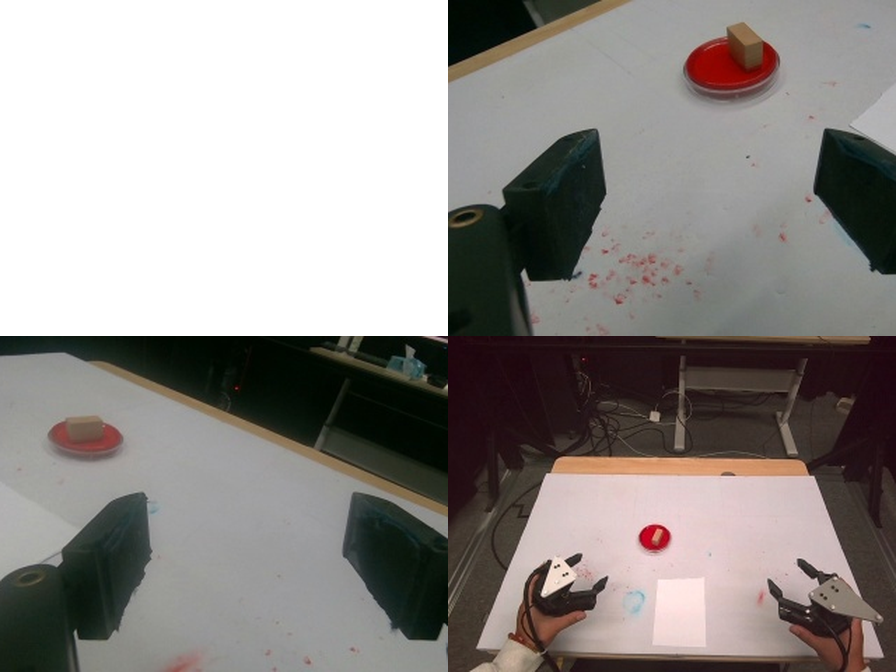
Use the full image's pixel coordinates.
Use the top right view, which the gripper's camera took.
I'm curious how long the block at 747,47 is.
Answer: Roughly 4 centimeters.
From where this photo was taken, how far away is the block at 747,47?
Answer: Estimated at 23 centimeters.
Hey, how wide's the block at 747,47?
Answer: Something like 2 centimeters.
